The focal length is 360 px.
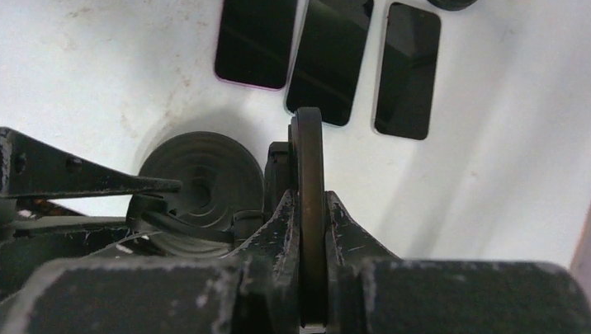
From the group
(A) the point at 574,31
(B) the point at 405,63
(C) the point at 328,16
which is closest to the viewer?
(C) the point at 328,16

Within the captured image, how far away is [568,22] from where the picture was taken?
45.7cm

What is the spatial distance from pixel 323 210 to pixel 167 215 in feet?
0.355

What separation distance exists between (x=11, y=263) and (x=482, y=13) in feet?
1.605

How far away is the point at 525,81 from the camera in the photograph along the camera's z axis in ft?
1.438

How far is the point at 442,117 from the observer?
40.4cm

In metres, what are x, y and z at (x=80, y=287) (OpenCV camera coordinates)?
(-0.020, 0.011, 0.035)

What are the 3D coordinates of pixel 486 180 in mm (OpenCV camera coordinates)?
(237, 16, 426)

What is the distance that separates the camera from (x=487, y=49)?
1.377 feet

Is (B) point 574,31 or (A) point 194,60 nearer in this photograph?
(A) point 194,60

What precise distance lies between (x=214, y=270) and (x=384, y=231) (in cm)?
37.4

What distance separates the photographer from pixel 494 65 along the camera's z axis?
423mm

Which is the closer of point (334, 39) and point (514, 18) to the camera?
point (334, 39)

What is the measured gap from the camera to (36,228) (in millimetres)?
138

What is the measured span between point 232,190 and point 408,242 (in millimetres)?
206

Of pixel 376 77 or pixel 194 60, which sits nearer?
pixel 194 60

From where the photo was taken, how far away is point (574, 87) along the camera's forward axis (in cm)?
46.4

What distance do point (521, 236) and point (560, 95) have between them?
20.0 centimetres

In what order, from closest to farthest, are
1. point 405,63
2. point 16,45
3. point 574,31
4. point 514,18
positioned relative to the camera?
point 16,45 → point 405,63 → point 514,18 → point 574,31

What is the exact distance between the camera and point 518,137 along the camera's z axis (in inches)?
17.26

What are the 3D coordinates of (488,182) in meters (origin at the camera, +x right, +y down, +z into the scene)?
(0.239, 0.020, 0.427)

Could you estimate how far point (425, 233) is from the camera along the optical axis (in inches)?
15.92
